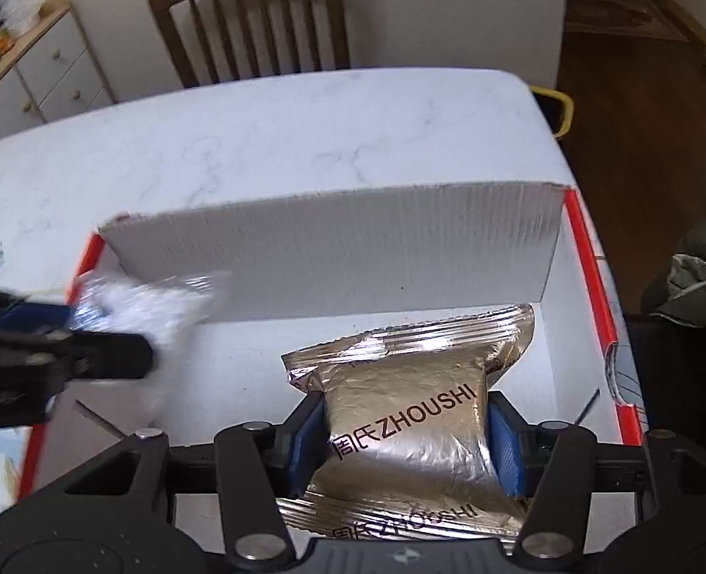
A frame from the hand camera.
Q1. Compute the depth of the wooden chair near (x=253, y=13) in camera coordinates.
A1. Around 101.4 cm.

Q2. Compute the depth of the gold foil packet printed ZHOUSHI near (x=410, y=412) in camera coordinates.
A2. Around 12.5 cm.

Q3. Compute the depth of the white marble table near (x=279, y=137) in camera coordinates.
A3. Around 46.7 cm.

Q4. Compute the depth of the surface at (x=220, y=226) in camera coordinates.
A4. Around 27.4 cm.

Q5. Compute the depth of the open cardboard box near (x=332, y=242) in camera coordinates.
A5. Around 28.6 cm.

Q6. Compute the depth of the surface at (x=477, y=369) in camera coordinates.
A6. Around 13.4 cm.

